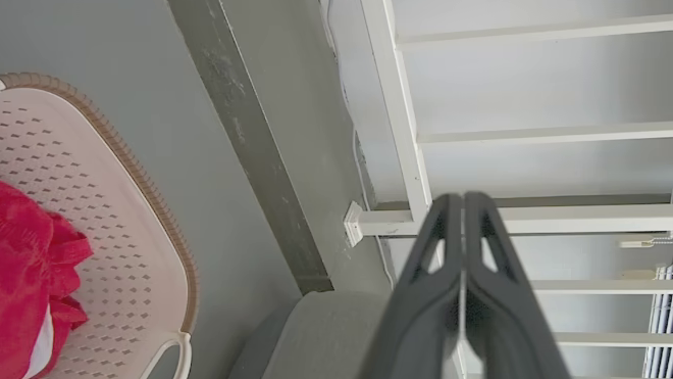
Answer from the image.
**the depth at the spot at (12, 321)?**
About 0.422m

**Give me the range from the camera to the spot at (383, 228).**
About 1.068m

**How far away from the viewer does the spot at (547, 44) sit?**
About 0.940m

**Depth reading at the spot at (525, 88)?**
About 1.014m

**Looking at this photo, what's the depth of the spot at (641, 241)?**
About 0.964m

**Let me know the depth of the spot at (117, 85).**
About 0.643m

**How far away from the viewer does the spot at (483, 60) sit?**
About 1.006m

